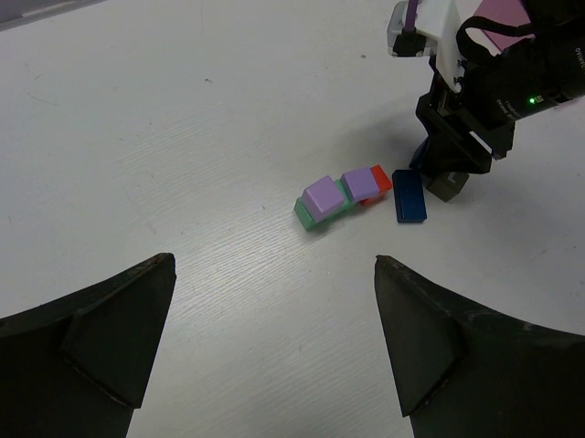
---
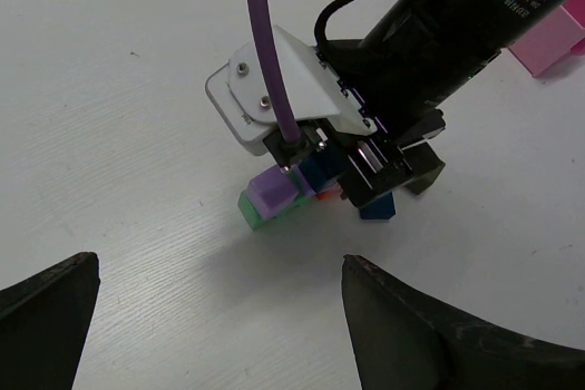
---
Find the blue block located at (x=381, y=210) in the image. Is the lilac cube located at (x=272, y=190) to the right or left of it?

Left

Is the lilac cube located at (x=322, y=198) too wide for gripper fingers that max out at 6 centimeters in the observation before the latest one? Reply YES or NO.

NO

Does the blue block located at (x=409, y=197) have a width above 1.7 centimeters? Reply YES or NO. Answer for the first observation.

YES

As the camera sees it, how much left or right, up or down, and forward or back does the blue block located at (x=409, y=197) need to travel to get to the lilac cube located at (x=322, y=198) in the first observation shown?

10.3 centimeters left, 0.6 centimeters down, 6.1 centimeters back

